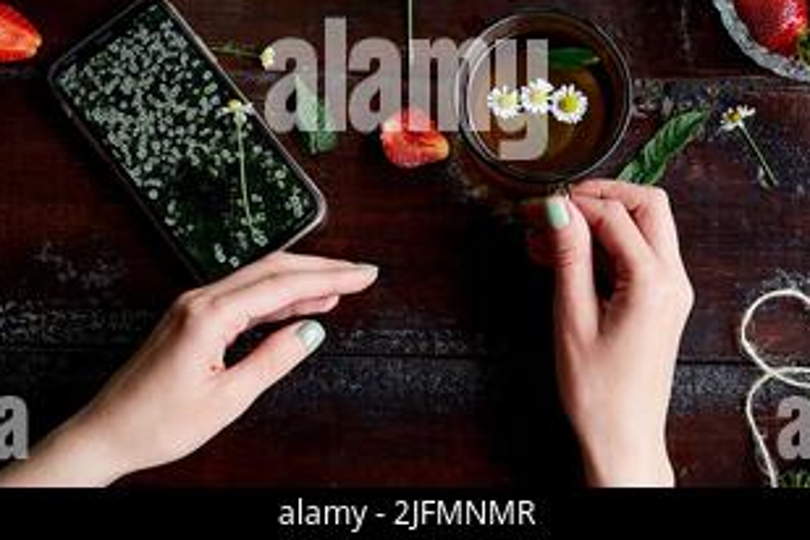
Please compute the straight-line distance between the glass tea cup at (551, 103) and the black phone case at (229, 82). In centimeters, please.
~16.0 centimeters
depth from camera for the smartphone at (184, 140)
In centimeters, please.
~94.3 centimeters
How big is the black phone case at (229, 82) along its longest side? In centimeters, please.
~14.3 centimeters
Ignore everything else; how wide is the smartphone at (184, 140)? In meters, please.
~0.073 meters
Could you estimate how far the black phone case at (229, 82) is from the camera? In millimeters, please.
~946 millimeters
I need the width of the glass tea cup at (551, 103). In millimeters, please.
~88 millimeters
